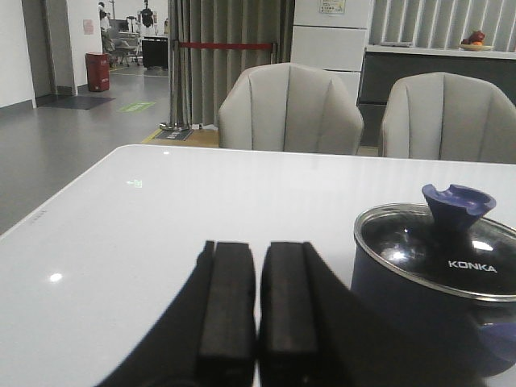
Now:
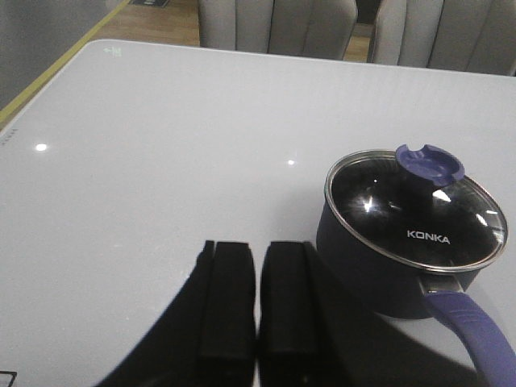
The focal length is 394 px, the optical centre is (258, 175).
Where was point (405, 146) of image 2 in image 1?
[431, 185]
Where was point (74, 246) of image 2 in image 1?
[92, 307]
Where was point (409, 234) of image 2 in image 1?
[450, 264]
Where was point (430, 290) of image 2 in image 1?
[486, 323]
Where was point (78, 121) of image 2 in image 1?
[105, 203]
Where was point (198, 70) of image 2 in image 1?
[219, 164]
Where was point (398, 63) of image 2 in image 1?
hidden
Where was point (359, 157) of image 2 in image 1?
[387, 210]
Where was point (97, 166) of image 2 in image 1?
[120, 238]
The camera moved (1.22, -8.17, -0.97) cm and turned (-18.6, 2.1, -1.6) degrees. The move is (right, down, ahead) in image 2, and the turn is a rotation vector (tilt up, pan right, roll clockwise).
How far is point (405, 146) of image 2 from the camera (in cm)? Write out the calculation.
Same point in image 1: (431, 185)
Lens distortion: small
With the camera's turn undone = (431, 185) rotated by (18.6, -2.1, 1.6) degrees = (423, 59)
Shift in y = 59 - 146 = -87 px
Pixels from centre = 59 - 175 = -116 px
Depth = (focal length * move down - pixels from centre * move ahead) / shift = (394 * (-8.17) - (-116) * (-0.97)) / (-87) = (-3218.98 - 112.52) / (-87) = -3331.5 / (-87) = 38.3 cm
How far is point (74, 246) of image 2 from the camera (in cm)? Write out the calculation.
Same point in image 1: (92, 307)
Lens distortion: small
With the camera's turn undone = (92, 307) rotated by (18.6, -2.1, 1.6) degrees = (82, 171)
Shift in y = 171 - 246 = -75 px
Pixels from centre = 171 - 175 = -4 px
Depth = (focal length * move down - pixels from centre * move ahead) / shift = (394 * (-8.17) - (-4) * (-0.97)) / (-75) = (-3218.98 - 3.88) / (-75) = -3222.86 / (-75) = 43.0 cm
